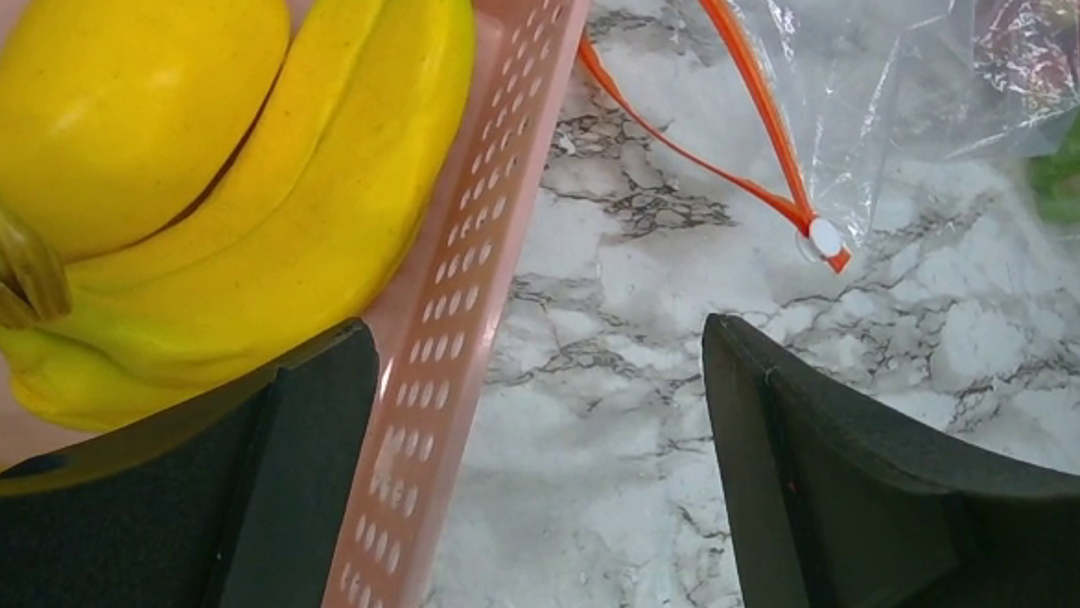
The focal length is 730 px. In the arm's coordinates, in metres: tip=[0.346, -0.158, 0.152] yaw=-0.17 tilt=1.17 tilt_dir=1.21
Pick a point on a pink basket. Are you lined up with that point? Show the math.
Pink basket: pixel (513, 67)
Spot straight below the gripper: (460, 357)
Error right in the image ≈ 0.029 m
Error up in the image ≈ 0.116 m
Image right, in the arm's axes = (cos(yaw), sin(yaw)) = (cos(-0.17), sin(-0.17)) = (0.986, -0.169)
Image up, in the arm's axes = (-sin(yaw), cos(yaw)) = (0.169, 0.986)
Move = error right × image right + error up × image up = 0.029 × (0.986, -0.169) + 0.116 × (0.169, 0.986) = (0.048, 0.109) m
Goal = tip + move = (0.346, -0.158) + (0.048, 0.109) = (0.394, -0.049) m
Distance to move = √(0.048² + 0.109²) = 0.119 m
Lined up (within 0.02 m)? 0.119 ≥ 0.02, so no
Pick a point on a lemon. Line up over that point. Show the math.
Lemon: pixel (115, 87)
Spot straight below the gripper: (460, 357)
Error right in the image ≈ -0.095 m
Error up in the image ≈ 0.072 m
Image right, in the arm's axes = (cos(yaw), sin(yaw)) = (cos(-0.17), sin(-0.17)) = (0.986, -0.169)
Image up, in the arm's axes = (-sin(yaw), cos(yaw)) = (0.169, 0.986)
Move = error right × image right + error up × image up = -0.095 × (0.986, -0.169) + 0.072 × (0.169, 0.986) = (-0.082, 0.087) m
Goal = tip + move = (0.346, -0.158) + (-0.082, 0.087) = (0.264, -0.071) m
Distance to move = √((-0.082)² + 0.087²) = 0.120 m
Lined up to begin with (within 0.02 m)? 0.120 ≥ 0.02, so no
